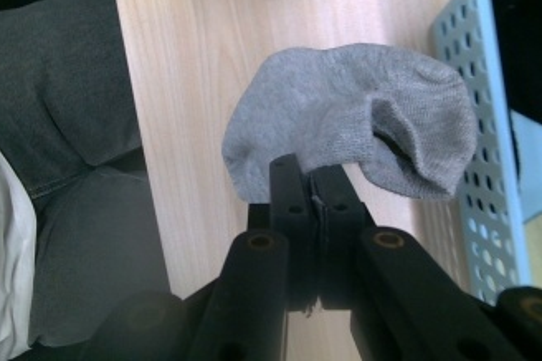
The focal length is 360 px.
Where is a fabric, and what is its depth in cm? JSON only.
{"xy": [38, 60], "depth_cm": 34.7}
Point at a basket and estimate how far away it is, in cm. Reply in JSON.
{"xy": [503, 199], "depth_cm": 16.9}
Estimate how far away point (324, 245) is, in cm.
8.0
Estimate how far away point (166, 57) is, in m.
0.26
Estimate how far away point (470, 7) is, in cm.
17.2
